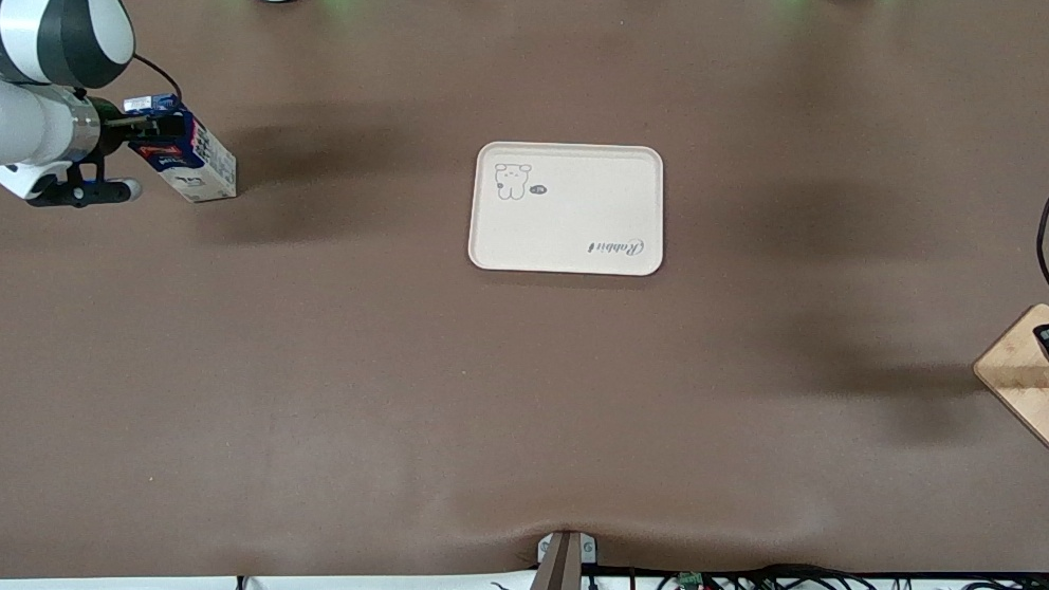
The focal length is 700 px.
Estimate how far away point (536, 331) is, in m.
1.062
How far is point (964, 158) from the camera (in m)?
1.150
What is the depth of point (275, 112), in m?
1.208
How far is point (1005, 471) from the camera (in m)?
0.978
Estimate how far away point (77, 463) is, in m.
1.006
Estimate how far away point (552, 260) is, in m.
1.097
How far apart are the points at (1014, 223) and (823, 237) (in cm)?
30.7
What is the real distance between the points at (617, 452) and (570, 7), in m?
0.757
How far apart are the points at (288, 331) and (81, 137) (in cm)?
42.4
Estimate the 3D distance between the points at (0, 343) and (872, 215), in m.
1.378
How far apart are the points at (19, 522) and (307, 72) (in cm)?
79.2
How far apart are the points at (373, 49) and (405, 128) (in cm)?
17.3
